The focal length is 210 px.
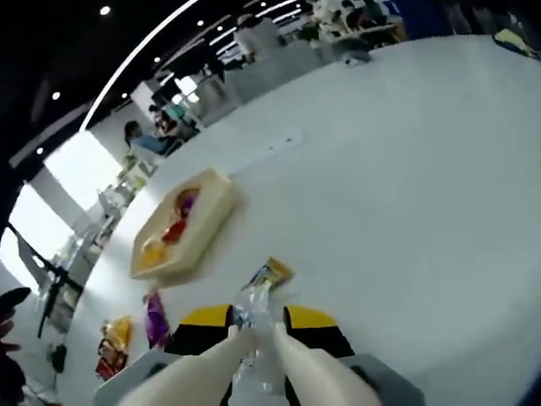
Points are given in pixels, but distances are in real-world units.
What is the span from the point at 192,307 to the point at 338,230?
0.522 feet

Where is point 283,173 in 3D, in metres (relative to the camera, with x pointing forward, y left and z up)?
(0.268, -0.017, 0.038)

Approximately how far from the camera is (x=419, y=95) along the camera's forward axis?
0.234 metres

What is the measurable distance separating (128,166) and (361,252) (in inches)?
173.76

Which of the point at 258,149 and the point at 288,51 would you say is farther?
the point at 288,51

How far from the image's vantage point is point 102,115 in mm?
4053

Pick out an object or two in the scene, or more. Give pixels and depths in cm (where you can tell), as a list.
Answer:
- cream hexagonal tray (201, 230): 21.4 cm
- clear snack packet (263, 286)

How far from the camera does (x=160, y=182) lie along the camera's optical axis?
65.2 cm

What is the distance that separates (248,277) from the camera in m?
0.176

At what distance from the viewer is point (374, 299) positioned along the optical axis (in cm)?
11.0

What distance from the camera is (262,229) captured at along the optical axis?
213mm

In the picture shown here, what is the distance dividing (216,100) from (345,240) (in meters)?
1.897

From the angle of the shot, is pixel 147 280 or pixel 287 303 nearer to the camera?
pixel 287 303

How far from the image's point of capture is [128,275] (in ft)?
0.996

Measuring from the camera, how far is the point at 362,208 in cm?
16.5

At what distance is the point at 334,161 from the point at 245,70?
0.852m

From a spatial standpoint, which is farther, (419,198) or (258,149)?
(258,149)

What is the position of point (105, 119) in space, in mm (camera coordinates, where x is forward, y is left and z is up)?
(4141, 4630, 2435)
